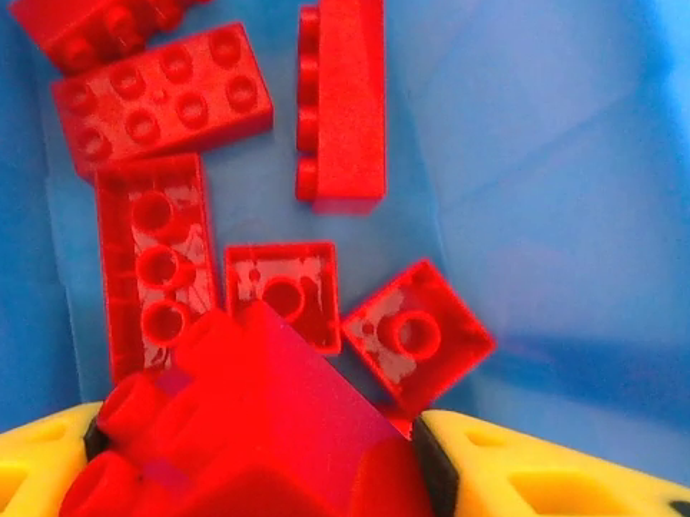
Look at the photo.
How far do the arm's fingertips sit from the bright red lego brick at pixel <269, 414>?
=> ~30 millimeters
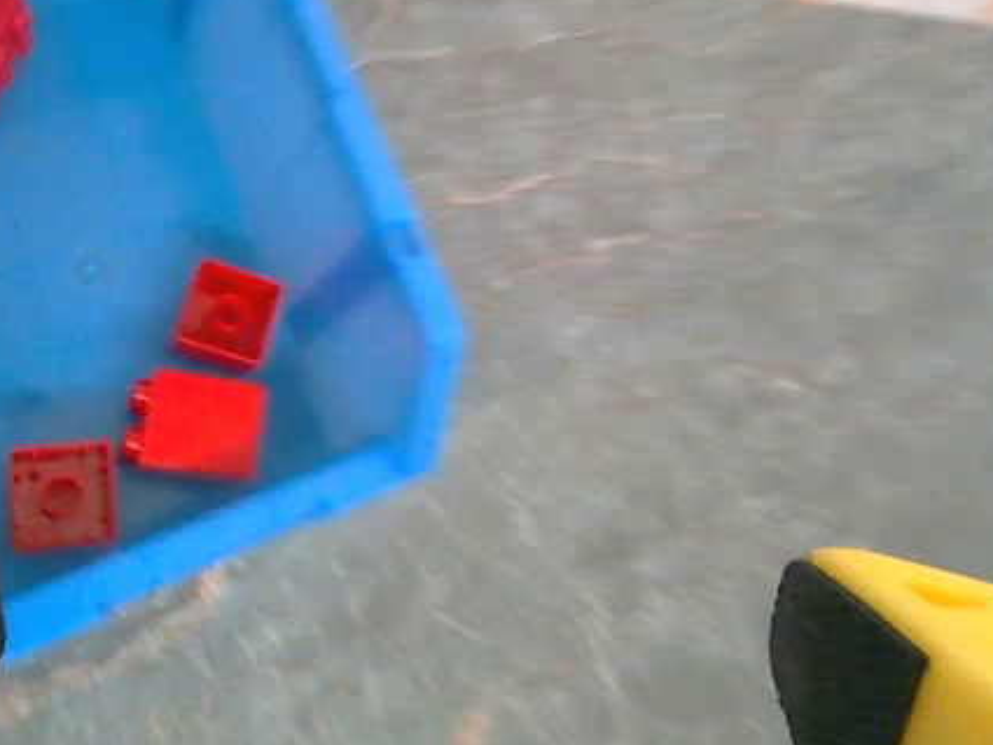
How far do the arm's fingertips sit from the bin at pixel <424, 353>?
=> ~168 millimeters
